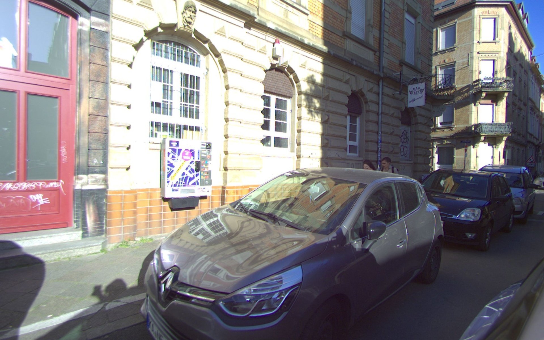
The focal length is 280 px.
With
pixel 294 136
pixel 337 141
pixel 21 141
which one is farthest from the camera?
pixel 337 141

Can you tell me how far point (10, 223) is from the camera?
414cm

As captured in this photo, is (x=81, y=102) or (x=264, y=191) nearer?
(x=264, y=191)

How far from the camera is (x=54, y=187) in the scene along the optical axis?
446cm

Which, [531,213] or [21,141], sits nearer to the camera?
[21,141]

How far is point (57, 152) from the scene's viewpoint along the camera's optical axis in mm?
4461

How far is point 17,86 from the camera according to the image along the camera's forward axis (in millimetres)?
4197

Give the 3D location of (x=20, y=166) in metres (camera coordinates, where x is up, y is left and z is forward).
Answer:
(0.00, 3.71, 4.22)

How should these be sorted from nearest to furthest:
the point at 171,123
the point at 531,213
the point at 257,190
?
the point at 257,190 < the point at 171,123 < the point at 531,213

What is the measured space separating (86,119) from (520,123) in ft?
119

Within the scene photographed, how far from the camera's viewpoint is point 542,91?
3704 centimetres

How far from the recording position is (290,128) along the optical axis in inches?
310

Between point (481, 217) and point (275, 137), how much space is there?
4.74 meters

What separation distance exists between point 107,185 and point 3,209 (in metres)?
1.35

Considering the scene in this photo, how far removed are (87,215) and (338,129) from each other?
6813 mm

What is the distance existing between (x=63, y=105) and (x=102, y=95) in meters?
0.62

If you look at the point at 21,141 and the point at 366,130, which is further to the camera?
the point at 366,130

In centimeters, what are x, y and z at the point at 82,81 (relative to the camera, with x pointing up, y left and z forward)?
(131, 299, 451)

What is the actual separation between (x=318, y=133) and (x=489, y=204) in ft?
13.9

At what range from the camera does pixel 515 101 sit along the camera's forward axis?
25.8 metres

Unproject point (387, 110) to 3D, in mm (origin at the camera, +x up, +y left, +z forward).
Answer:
(1985, -4403, 10368)

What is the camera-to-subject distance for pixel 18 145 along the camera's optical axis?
4.17 m

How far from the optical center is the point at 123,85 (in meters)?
4.71
